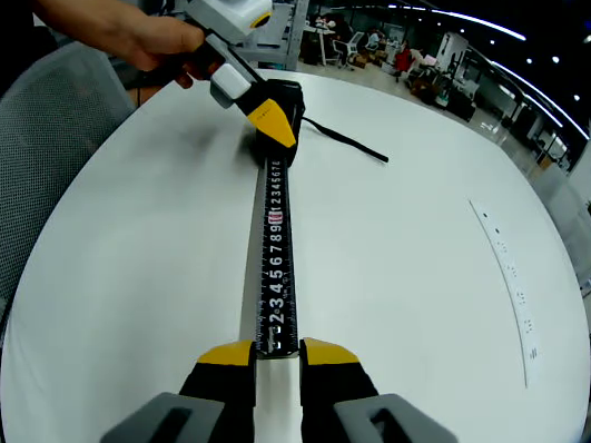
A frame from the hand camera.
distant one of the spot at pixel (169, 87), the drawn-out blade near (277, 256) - the spot at pixel (169, 87)
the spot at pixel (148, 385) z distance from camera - 10cm
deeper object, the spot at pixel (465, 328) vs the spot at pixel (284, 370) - the spot at pixel (465, 328)
